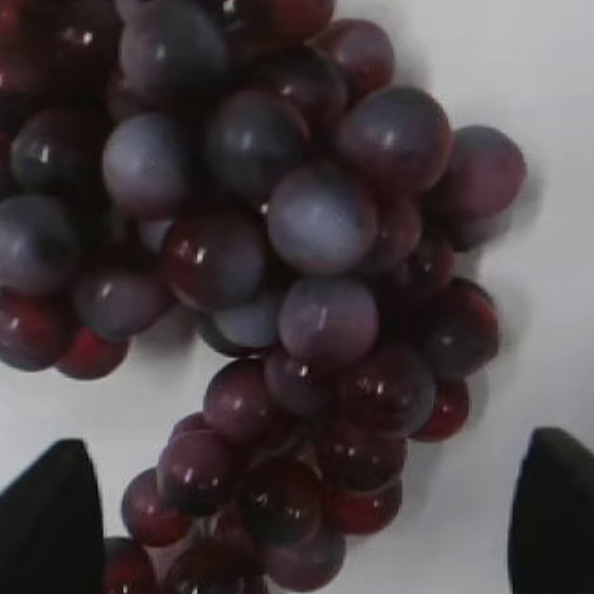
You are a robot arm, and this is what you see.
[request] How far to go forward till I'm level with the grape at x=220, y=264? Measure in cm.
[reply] 4.4 centimeters
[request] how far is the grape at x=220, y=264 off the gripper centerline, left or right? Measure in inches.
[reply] left: 0.6 inches
